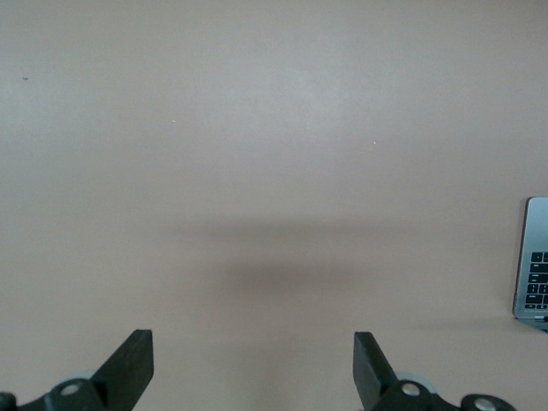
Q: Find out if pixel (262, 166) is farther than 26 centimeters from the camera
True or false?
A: true
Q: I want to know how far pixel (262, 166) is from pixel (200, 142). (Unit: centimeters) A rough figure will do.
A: Straight line: 11 centimeters.
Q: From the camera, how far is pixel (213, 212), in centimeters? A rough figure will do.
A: Around 59 centimeters.
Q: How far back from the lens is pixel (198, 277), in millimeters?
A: 609 millimeters, roughly.
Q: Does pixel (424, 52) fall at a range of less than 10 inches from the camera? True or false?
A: false
